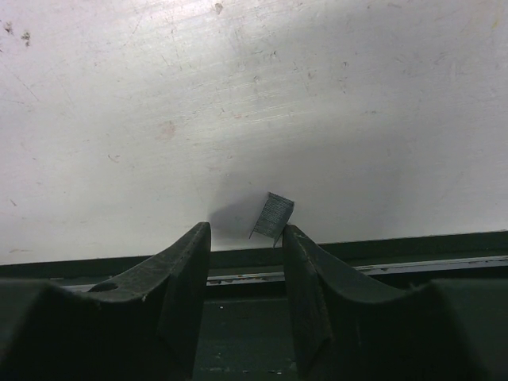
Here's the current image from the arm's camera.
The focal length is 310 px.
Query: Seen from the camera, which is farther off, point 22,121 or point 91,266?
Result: Point 91,266.
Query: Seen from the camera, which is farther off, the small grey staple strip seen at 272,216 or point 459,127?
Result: The small grey staple strip seen at 272,216.
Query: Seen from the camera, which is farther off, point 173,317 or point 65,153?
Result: Point 65,153.
